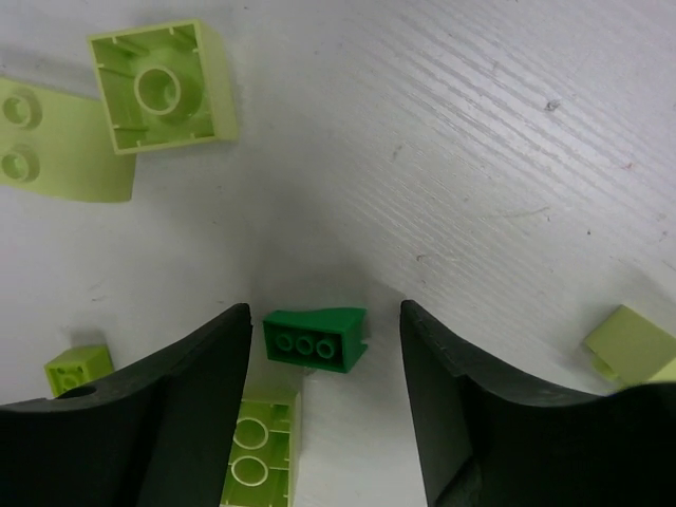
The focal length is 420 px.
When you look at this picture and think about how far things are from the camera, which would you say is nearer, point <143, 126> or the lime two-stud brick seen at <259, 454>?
Point <143, 126>

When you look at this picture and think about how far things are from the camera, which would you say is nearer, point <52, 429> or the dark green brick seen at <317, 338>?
Point <52, 429>

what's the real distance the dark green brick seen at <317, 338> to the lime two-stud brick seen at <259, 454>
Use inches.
1.9 inches

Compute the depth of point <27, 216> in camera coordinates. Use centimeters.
15.0 centimeters

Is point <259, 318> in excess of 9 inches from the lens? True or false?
False

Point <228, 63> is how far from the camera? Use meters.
0.132 meters

